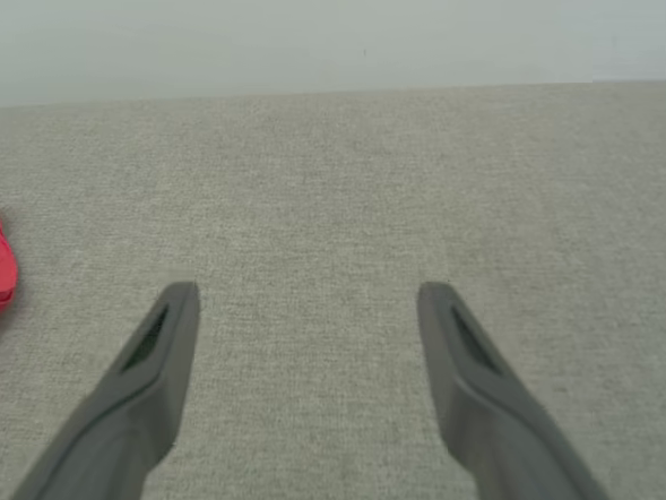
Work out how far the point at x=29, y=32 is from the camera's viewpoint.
52.6cm
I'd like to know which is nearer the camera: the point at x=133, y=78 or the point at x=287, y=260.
The point at x=287, y=260
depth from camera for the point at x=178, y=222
27.3cm
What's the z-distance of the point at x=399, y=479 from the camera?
17.5cm
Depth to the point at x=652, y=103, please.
36.6cm
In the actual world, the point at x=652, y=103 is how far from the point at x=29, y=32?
53.9cm
